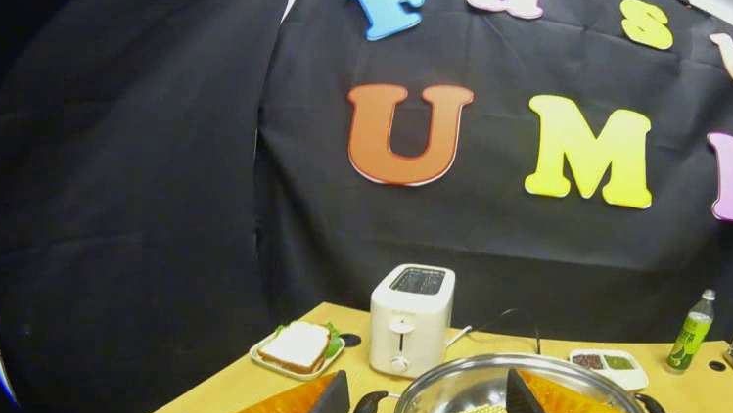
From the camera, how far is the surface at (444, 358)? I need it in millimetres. Somewhere near 496 mm.
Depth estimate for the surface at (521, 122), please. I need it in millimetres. The camera is 662 mm from the surface at (521, 122).
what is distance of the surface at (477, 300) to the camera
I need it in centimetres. Approximately 70.3 cm.
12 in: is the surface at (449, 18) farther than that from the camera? Yes.
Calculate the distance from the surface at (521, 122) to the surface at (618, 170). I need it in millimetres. Around 281 mm.
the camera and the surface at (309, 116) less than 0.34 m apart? No.
